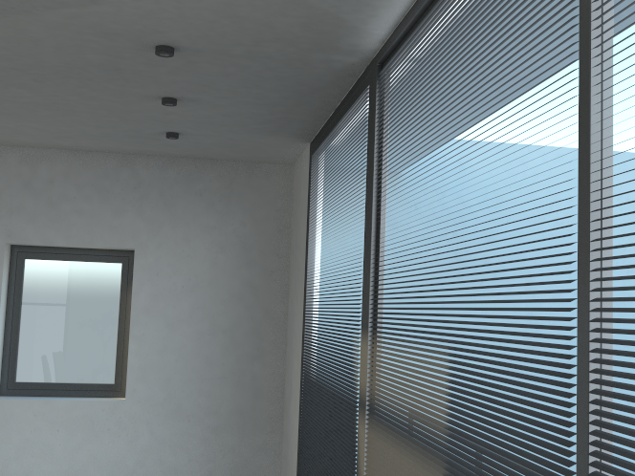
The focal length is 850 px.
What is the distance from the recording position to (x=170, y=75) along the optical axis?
413cm

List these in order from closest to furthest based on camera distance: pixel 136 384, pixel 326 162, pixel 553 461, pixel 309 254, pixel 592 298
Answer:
pixel 592 298 < pixel 553 461 < pixel 326 162 < pixel 309 254 < pixel 136 384

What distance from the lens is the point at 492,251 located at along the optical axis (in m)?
2.18

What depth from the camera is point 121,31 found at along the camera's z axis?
348 cm

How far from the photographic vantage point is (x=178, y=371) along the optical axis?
20.6 feet

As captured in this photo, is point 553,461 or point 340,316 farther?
point 340,316

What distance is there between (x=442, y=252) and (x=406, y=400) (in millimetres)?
675

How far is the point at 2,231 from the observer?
6164 mm

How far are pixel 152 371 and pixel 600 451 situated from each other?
507cm

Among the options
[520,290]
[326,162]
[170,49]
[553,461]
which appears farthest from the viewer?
[326,162]

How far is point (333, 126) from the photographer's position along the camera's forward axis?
4693mm

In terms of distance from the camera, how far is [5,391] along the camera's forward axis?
6271 millimetres

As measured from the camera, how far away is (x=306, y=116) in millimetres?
4856

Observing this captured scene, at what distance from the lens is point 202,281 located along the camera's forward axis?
634 cm

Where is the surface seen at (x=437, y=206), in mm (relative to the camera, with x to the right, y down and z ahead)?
(383, -99, 2692)

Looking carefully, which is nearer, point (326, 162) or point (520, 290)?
point (520, 290)

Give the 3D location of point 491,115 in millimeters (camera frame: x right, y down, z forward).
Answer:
(462, -327, 2234)

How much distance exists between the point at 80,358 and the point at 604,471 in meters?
5.43

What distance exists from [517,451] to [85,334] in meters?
5.03

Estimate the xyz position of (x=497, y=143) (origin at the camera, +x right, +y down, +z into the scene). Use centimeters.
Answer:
(47, -24, 217)

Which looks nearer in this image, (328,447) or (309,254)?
(328,447)

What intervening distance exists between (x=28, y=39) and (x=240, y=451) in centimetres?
363

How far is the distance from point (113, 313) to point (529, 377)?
5.03m
